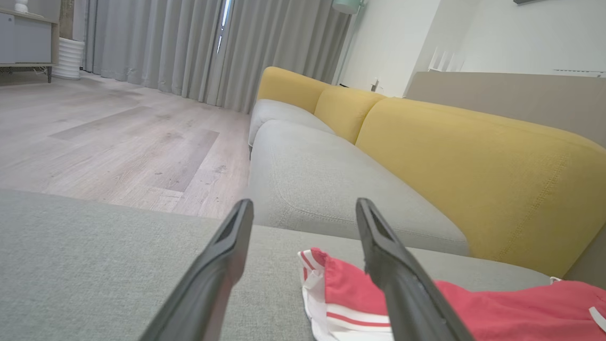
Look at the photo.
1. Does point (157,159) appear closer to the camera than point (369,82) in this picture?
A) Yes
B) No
A)
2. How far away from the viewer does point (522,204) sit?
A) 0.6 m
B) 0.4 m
A)
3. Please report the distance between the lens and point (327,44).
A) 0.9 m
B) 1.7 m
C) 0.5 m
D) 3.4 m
D)
